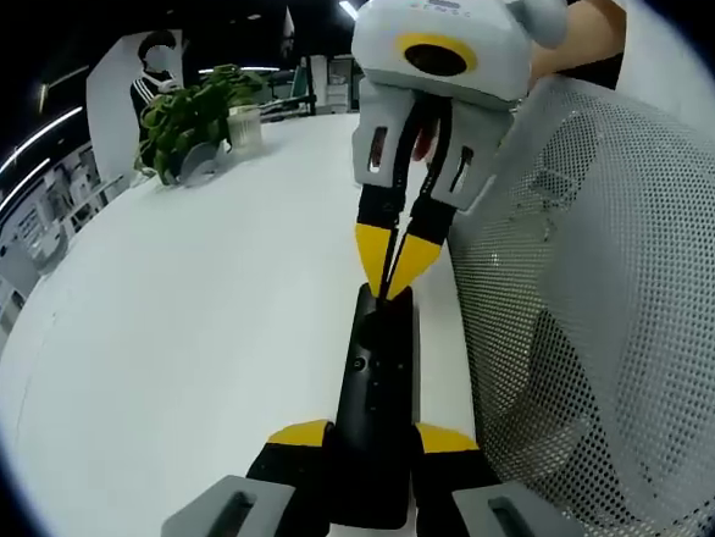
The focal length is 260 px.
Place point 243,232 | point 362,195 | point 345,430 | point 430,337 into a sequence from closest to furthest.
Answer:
1. point 345,430
2. point 362,195
3. point 430,337
4. point 243,232

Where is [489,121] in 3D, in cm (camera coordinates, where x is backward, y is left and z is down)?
(-10.4, -6.5, -7.8)

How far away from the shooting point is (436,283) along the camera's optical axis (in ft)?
0.673

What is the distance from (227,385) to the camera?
14.5 cm

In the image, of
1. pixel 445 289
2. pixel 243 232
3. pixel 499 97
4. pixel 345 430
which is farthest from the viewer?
pixel 243 232

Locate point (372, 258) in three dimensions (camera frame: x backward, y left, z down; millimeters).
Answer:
(-154, -9, -6)

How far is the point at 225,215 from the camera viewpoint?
320 mm

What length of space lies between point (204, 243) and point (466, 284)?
289 millimetres

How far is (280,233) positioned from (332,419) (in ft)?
0.659

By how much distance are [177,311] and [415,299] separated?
21.3 centimetres

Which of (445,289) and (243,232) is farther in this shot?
(243,232)

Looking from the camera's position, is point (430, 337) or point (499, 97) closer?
point (499, 97)

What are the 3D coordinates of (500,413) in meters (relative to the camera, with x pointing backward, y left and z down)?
(-0.116, -0.083, 0.083)

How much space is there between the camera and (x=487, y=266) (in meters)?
0.177

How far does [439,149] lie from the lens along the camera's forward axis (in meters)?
0.128

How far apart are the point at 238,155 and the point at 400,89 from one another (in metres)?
0.526

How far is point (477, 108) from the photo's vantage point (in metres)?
0.102

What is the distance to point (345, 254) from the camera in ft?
0.781

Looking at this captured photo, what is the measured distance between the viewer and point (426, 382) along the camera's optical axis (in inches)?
5.62

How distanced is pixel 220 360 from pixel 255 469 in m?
0.117

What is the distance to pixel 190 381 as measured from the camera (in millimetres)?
145

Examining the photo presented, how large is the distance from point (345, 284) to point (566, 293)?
0.159 m

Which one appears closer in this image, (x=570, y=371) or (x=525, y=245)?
(x=570, y=371)
